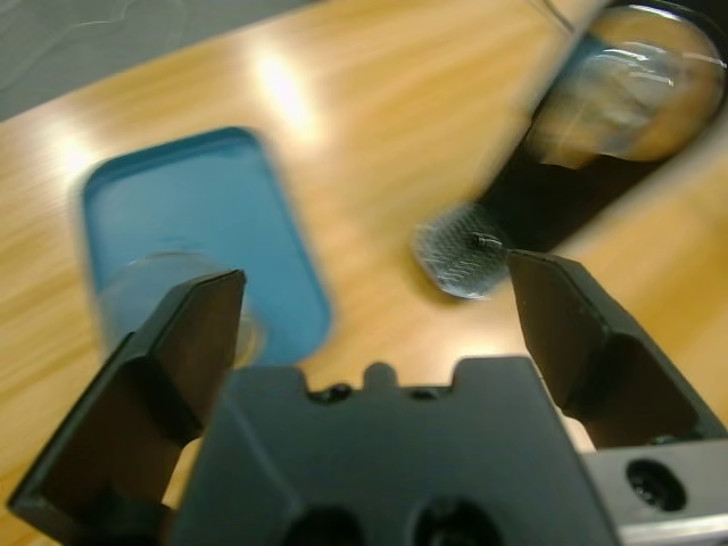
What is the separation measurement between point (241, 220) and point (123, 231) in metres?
0.099

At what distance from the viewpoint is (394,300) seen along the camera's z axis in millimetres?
293

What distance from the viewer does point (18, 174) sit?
29.8 centimetres

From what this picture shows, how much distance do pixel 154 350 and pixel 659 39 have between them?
0.717ft

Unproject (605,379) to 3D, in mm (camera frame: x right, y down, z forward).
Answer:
(54, 20, 78)

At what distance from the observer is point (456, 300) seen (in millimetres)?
298

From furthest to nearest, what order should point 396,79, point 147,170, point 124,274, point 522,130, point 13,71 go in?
point 13,71 → point 396,79 → point 147,170 → point 124,274 → point 522,130

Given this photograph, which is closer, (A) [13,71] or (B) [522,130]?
(B) [522,130]

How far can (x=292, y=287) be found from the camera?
287 mm

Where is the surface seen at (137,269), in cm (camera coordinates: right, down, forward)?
(-19.2, -2.1, 27.6)

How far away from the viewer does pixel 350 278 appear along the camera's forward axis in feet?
0.973

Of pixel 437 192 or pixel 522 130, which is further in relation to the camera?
pixel 437 192

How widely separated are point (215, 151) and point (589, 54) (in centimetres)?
30.2

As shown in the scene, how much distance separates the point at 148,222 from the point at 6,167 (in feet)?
0.505

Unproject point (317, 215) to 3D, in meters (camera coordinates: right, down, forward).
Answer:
(-0.050, -0.074, 0.313)

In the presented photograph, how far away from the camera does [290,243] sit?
0.983 ft

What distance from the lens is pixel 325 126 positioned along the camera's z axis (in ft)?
1.131

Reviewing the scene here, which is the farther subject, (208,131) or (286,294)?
(208,131)

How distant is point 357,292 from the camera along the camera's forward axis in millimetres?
293

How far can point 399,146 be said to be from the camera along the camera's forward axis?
0.345 meters

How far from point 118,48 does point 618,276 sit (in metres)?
1.882

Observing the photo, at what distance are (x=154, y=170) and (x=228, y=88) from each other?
11.9 cm

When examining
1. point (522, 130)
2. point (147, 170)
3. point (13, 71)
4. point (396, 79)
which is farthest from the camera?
point (13, 71)
